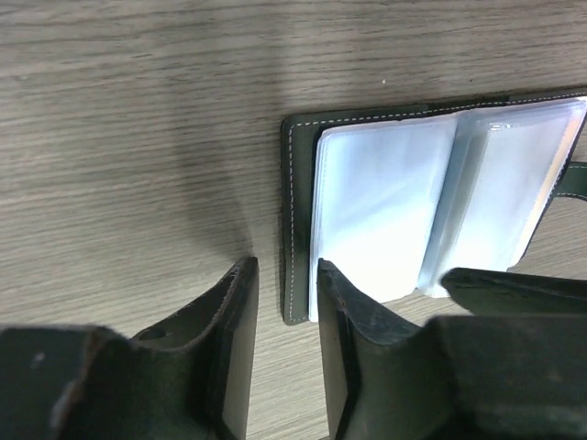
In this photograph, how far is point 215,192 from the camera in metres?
0.131

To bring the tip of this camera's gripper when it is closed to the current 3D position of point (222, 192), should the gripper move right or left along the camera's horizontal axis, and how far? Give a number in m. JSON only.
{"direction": "left", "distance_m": 0.023}

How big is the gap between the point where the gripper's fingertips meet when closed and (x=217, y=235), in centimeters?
3.1

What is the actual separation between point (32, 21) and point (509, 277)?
155 millimetres

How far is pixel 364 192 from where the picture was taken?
0.144 metres

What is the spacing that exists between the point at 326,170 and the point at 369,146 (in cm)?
1.8

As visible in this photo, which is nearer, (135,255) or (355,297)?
(355,297)

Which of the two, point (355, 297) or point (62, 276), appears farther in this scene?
point (62, 276)

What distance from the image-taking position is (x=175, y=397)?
0.051 m

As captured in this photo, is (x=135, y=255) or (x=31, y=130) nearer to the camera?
(x=31, y=130)

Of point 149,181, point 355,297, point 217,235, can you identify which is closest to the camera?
point 355,297

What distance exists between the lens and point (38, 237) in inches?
4.63

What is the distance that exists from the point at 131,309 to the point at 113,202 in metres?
0.049

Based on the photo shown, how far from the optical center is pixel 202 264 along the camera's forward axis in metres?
0.146

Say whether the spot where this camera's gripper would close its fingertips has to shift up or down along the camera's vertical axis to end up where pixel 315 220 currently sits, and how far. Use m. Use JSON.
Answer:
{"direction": "up", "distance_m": 0.019}

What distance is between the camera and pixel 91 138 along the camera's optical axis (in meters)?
0.108

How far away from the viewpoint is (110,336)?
0.034 metres

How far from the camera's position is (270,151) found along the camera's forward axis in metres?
0.130

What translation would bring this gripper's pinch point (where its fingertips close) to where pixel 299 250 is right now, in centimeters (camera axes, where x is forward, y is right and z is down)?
(0.4, 0.5, -0.6)

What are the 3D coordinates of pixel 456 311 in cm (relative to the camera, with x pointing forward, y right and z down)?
(23.5, 10.6, 5.9)

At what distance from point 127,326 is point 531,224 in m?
0.207

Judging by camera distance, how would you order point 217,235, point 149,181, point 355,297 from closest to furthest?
point 355,297 → point 149,181 → point 217,235

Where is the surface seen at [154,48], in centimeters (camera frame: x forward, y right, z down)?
(10.1, -4.0, -4.9)

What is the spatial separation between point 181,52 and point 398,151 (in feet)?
0.278

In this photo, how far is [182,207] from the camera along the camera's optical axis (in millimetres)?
130

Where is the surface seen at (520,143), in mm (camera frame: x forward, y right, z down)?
(154, 98, -34)
